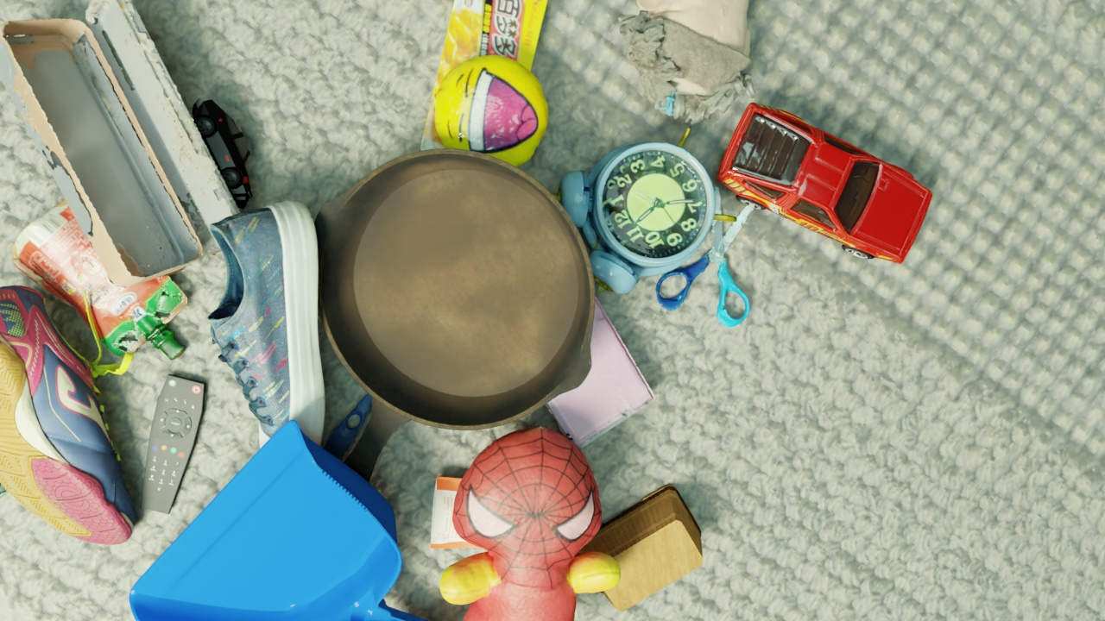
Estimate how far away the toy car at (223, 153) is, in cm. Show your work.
Opposite edges: (198, 100), (249, 200)
True size across the line of sight ≈ 9.4 cm
Size in pixels = √((249 - 198)² + (200 - 100)²) = 112 px
Focal length ≈ 790 px
Depth = focal length × true size / size in pixels = 790 × 9.4 / 112 = 66.3 cm
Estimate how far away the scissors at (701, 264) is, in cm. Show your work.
Opposite edges: (745, 206), (744, 320)
True size across the line of sight ≈ 10.3 cm
Size in pixels = √((745 - 744)² + (320 - 206)²) = 114 px
Depth = focal length × true size / size in pixels = 790 × 10.3 / 114 = 71.4 cm
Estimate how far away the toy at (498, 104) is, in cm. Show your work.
Opposite edges: (433, 110), (548, 110)
True size across the line of sight ≈ 9.3 cm
Size in pixels = 548 - 433 = 115 px
Depth = focal length × true size / size in pixels = 790 × 9.3 / 115 = 63.9 cm
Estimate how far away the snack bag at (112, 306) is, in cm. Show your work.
Opposite edges: (33, 221), (181, 354)
True size across the line of sight ≈ 16.8 cm
Size in pixels = √((181 - 33)² + (354 - 221)²) = 199 px
Depth = focal length × true size / size in pixels = 790 × 16.8 / 199 = 66.7 cm
